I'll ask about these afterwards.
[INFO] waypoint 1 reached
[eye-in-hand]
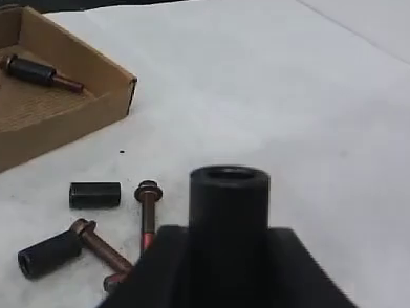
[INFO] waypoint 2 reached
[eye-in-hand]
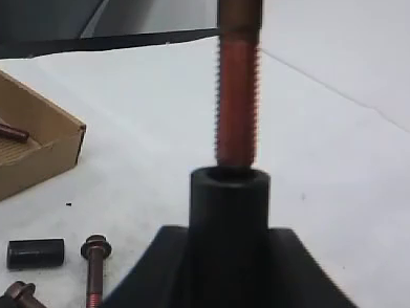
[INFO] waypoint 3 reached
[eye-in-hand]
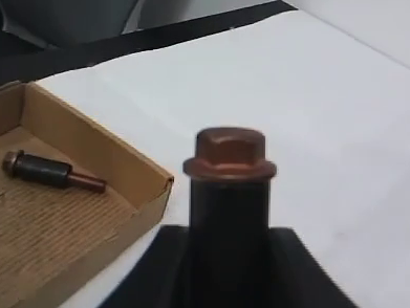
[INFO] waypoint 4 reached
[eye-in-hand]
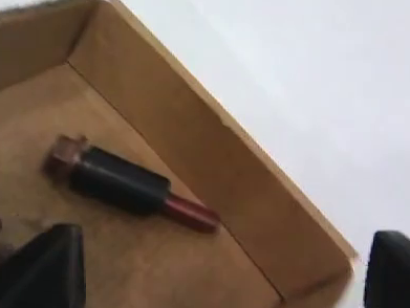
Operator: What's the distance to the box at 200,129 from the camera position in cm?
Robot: 20 cm
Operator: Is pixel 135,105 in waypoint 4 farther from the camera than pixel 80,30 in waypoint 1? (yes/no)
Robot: no
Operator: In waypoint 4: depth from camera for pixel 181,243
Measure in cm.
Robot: 21 cm
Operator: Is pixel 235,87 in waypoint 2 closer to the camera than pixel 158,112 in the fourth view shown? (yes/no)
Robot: yes
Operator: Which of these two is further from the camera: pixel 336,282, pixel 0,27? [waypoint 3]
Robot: pixel 0,27
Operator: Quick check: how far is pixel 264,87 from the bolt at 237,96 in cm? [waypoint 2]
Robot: 60 cm
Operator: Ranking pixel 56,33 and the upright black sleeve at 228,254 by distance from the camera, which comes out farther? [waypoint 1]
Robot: pixel 56,33
